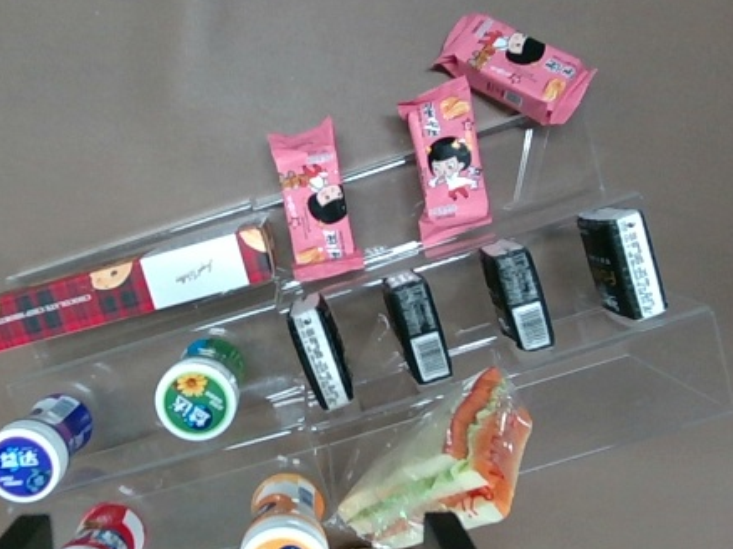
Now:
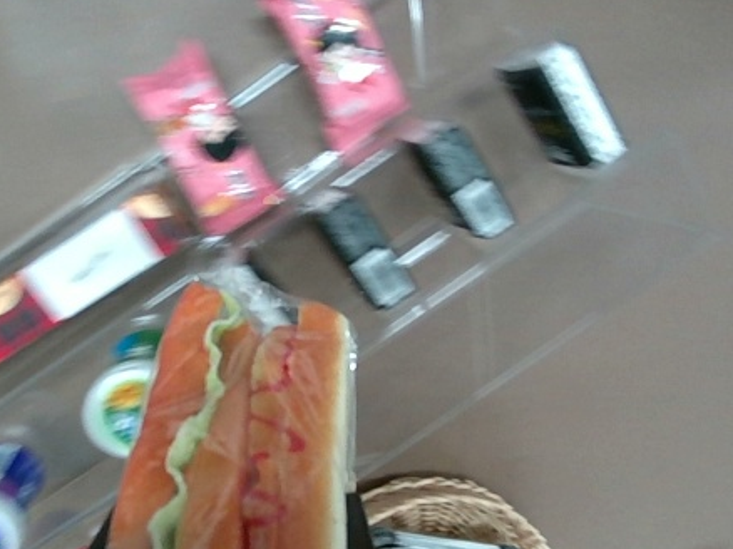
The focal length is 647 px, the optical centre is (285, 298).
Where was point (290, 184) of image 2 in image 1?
[370, 257]
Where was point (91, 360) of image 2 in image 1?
[162, 350]
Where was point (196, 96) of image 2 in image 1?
[316, 162]
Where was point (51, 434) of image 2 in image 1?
[105, 402]
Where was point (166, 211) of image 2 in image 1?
[263, 247]
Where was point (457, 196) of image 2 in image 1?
[509, 308]
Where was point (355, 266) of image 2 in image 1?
[409, 342]
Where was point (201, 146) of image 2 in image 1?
[308, 204]
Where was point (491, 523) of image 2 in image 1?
out of view
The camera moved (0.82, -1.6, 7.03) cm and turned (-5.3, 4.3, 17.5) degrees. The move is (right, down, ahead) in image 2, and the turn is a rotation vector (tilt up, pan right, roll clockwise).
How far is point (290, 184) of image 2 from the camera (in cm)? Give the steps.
In image 1: (370, 257)
Lens distortion: small
Corrected for the turn = (370, 257) rotated by (5.3, -4.3, -17.5) degrees = (297, 181)
Disparity in x = 297 - 290 = 7 px, too small to triangulate
Estimated depth ≈ 50.5 cm
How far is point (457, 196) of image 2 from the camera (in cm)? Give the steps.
In image 1: (509, 308)
Lens distortion: small
Corrected for the turn = (509, 308) rotated by (5.3, -4.3, -17.5) degrees = (442, 190)
Disparity in x = 442 - 457 = -15 px
Pixels from centre = 442 - 285 = 157 px
Depth = (focal length × move right - pixels from centre × move ahead) / disparity = (647 × 0.82 - 157 × 7.03) / (-15) = (530.54 - 1103.71) / (-15) = -573.17 / (-15) = 38.2 cm
